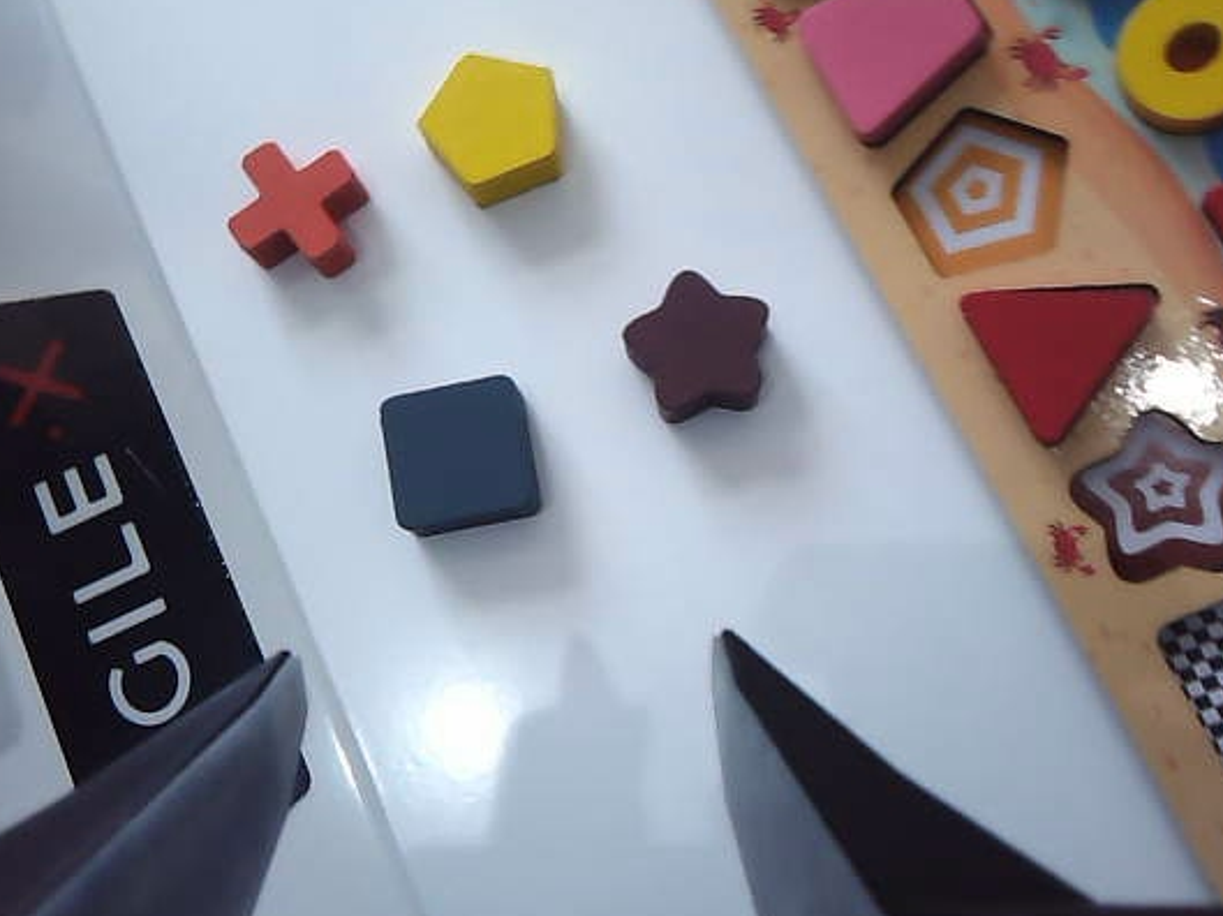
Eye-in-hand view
(1) With the gripper opened to 4.6 cm, will the yellow pentagon fit between the fingers?
Solution: Yep.
(2) Camera-to-red cross located at (301, 204) range? Tell me briefly.
Solution: Depth: 26.2 cm.
(3) Camera-to-yellow pentagon range? Tell me briefly.
Solution: The yellow pentagon sits about 26.1 cm away.
